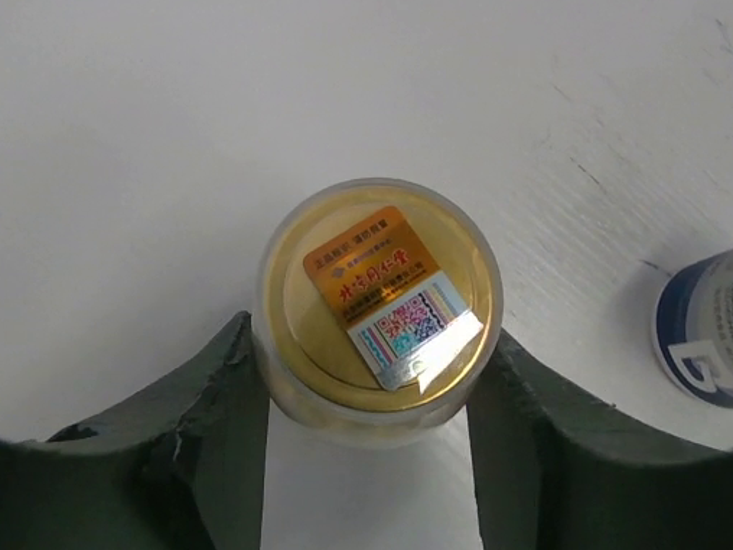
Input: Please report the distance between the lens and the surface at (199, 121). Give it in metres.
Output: about 0.191 m
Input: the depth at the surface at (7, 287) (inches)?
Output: about 6.9 in
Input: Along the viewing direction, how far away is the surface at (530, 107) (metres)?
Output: about 0.205 m
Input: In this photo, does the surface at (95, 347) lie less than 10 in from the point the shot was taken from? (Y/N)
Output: Y
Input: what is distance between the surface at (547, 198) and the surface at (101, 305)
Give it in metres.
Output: about 0.152 m
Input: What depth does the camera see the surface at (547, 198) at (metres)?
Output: about 0.198 m
